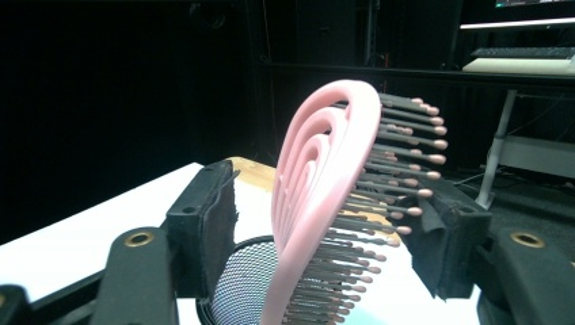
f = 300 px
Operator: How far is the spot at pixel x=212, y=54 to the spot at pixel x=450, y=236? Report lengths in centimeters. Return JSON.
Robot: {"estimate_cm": 134.3}
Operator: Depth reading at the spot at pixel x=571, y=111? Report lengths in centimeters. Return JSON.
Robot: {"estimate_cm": 123.3}
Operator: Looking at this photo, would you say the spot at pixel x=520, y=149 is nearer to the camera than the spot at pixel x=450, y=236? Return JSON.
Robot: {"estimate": false}
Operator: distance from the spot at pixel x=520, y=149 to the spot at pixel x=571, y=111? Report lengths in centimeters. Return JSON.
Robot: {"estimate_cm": 22.8}
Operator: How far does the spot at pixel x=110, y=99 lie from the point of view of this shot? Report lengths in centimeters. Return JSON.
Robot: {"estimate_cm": 102.3}
